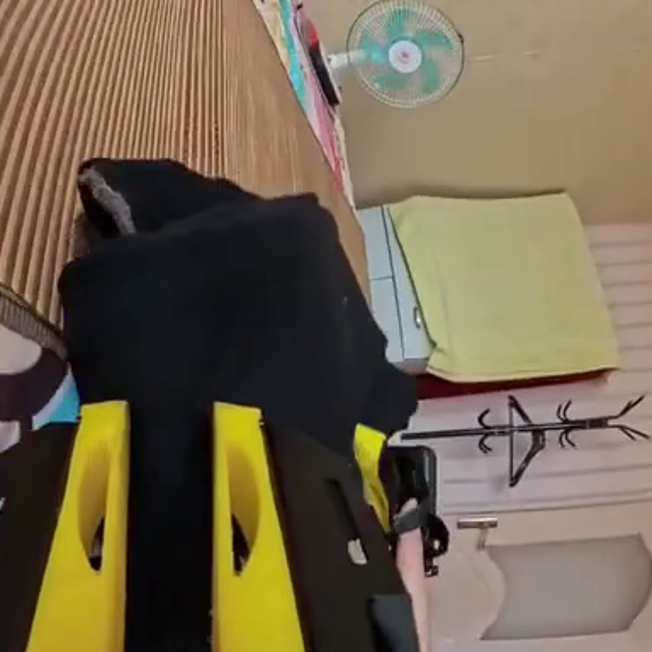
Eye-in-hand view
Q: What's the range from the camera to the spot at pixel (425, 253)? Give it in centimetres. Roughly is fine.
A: approx. 280 cm
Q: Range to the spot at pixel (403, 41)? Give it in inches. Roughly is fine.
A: approx. 66 in
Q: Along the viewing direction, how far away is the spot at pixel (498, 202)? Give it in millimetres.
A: approx. 2927 mm
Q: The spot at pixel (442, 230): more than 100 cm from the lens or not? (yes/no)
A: yes
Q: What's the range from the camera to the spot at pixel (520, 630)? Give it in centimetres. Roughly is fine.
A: approx. 240 cm
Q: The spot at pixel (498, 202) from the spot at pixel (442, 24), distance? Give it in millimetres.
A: approx. 1468 mm
